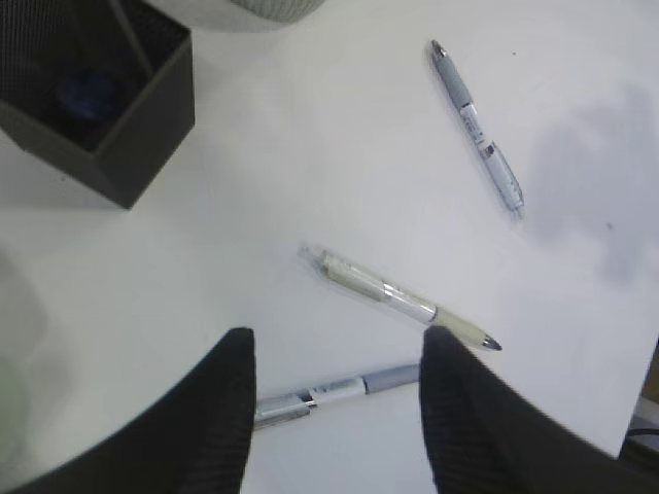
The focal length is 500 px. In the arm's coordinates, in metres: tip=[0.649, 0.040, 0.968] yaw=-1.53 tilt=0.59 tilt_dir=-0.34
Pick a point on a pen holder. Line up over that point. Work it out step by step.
Pen holder: at (97, 95)
Where the gripper would land: (256, 337)
Gap right in the picture ~ -0.097 m
Gap up in the picture ~ 0.136 m
Picture right, in the arm's axes = (cos(yaw), sin(yaw)) = (cos(-1.53), sin(-1.53)) = (0.041, -0.999)
Picture up, in the arm's axes = (-sin(yaw), cos(yaw)) = (0.999, 0.041)
Move = gap right * picture right + gap up * picture up = -0.097 * (0.041, -0.999) + 0.136 * (0.999, 0.041) = (0.132, 0.102) m
Goal = tip + move = (0.649, 0.040) + (0.132, 0.102) = (0.781, 0.142) m
Length of the move = sqrt(0.132**2 + 0.102**2) = 0.167 m
Lined up already (within 0.02 m)? 0.167 >= 0.02, so no
